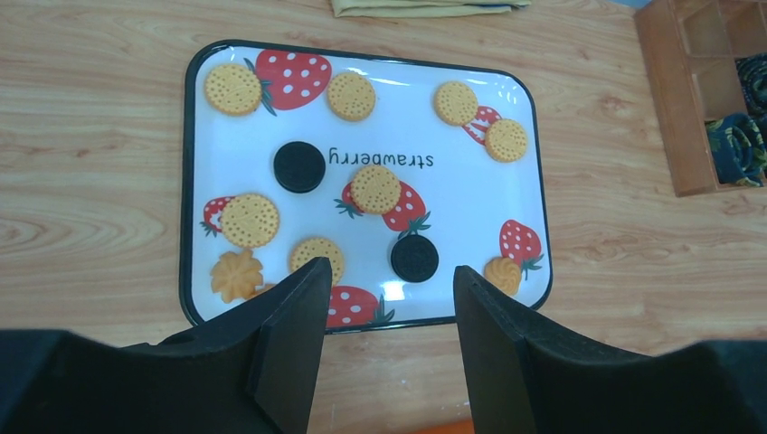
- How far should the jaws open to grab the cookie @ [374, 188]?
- 47 millimeters
